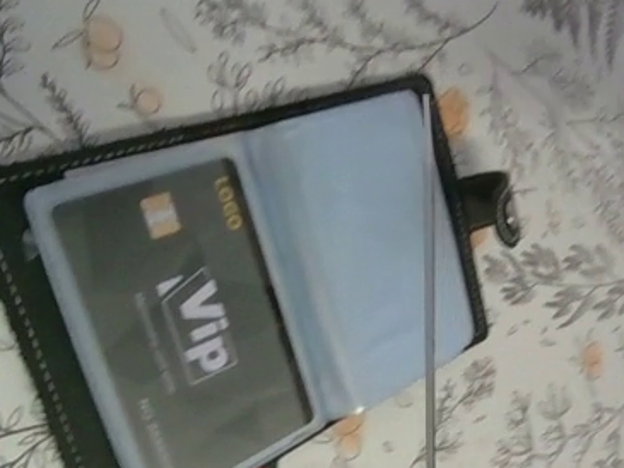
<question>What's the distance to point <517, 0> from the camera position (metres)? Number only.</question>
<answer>0.301</answer>
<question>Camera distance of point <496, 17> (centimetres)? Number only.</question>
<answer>29.4</answer>
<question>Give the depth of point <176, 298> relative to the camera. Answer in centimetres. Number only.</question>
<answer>21.1</answer>
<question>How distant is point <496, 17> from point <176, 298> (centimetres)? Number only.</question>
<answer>17.4</answer>
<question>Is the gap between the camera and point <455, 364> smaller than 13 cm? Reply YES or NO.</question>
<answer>NO</answer>
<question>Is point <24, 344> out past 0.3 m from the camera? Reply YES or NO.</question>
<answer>NO</answer>
